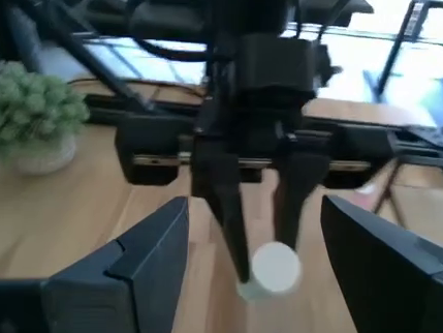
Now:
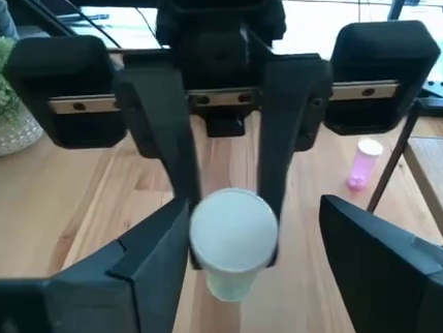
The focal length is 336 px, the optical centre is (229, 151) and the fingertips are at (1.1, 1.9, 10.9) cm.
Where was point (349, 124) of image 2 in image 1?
[337, 183]
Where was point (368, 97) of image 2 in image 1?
[350, 170]
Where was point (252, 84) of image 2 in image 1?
[275, 156]
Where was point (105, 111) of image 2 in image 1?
[173, 165]
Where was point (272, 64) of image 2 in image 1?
[296, 154]
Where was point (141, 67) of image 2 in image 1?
[207, 142]
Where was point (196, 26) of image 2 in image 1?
[248, 119]
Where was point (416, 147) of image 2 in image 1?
[399, 193]
